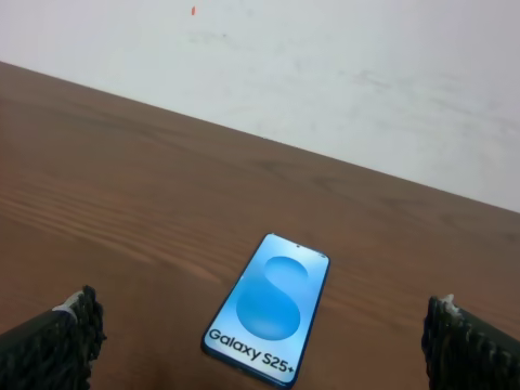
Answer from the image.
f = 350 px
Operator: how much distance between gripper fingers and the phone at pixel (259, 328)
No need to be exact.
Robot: It measures 20 cm.
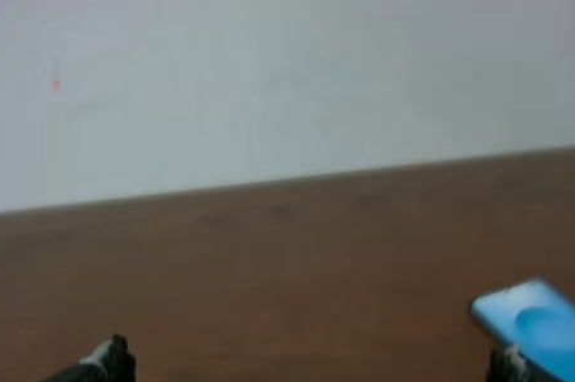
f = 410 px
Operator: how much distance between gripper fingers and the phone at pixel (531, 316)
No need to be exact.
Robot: It measures 30 cm.
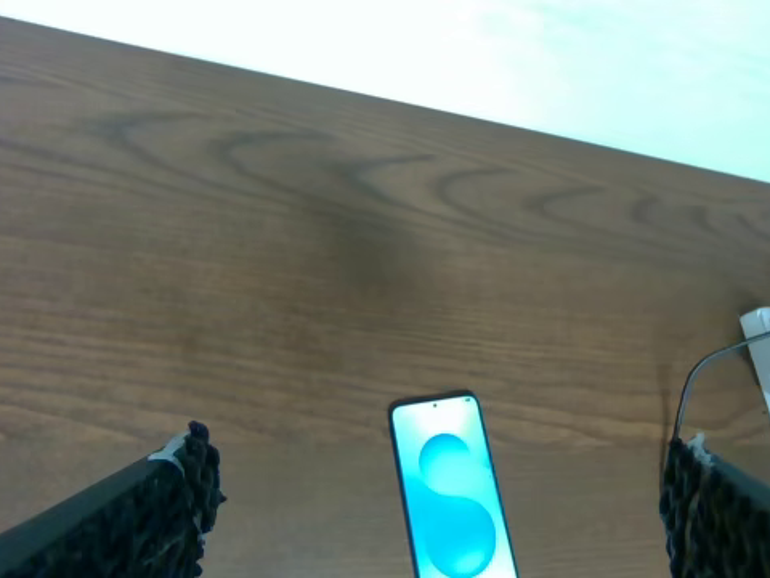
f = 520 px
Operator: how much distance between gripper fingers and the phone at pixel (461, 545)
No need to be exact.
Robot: It measures 32 cm.
